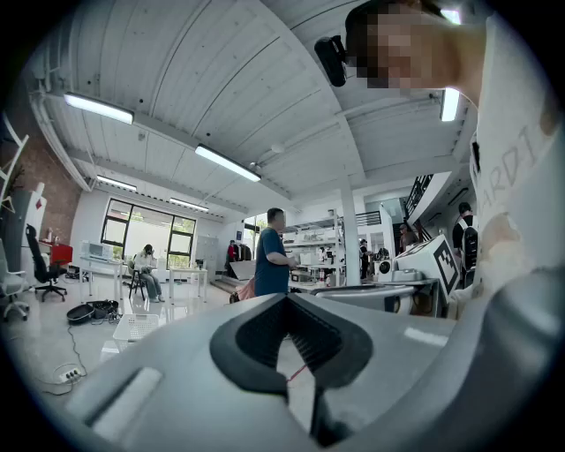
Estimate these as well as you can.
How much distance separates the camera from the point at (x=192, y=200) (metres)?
~4.031 metres.
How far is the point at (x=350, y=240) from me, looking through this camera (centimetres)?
~241.8 centimetres.
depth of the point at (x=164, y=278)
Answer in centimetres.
~350.1 centimetres.
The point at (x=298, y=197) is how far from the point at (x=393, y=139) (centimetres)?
~239.2 centimetres.
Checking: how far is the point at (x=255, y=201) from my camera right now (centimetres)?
~418.6 centimetres.
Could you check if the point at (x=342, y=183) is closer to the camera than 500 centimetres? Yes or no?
Yes.
